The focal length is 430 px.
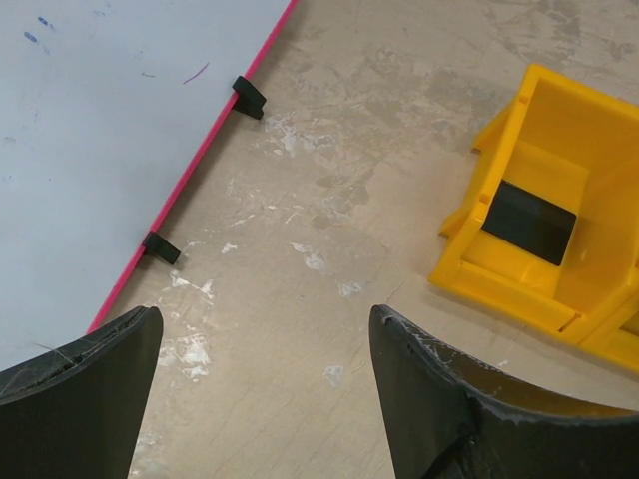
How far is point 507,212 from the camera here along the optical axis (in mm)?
389

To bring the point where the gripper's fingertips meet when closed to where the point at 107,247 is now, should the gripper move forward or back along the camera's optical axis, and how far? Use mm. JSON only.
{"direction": "forward", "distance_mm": 156}

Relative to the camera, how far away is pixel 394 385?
0.117m

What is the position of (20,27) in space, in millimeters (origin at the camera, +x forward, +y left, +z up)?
(247, 183, 130)

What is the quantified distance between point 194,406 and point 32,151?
214mm

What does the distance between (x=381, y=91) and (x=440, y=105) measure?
57 millimetres

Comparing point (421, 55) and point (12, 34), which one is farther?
point (421, 55)

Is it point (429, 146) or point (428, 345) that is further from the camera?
point (429, 146)

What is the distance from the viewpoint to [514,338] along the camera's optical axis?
36.2 cm

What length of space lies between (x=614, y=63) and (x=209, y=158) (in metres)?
0.414

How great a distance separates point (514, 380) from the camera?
8.6 cm

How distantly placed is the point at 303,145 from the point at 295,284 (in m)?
0.128

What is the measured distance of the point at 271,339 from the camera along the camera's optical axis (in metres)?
0.340

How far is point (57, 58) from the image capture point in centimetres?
26.3

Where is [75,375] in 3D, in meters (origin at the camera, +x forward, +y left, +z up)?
(0.082, 0.049, -0.027)

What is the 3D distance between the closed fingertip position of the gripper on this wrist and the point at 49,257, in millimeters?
210

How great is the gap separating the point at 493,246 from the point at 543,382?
115mm

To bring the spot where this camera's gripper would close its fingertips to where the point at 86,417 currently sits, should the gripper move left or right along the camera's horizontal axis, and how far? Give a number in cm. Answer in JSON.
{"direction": "left", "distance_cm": 3.0}

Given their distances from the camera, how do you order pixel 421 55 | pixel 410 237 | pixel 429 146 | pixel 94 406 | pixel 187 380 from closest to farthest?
pixel 94 406 → pixel 187 380 → pixel 410 237 → pixel 429 146 → pixel 421 55

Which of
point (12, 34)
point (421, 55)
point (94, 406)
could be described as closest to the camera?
point (94, 406)

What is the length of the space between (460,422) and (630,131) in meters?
0.369

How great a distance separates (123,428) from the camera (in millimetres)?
108

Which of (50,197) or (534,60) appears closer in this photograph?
(50,197)

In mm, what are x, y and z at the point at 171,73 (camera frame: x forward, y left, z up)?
(319, 113, 127)

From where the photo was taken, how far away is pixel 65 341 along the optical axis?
29.2 centimetres

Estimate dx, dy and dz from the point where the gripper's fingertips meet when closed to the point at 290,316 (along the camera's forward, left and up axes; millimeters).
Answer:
(200, 5, -36)

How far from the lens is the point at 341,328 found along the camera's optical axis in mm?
349
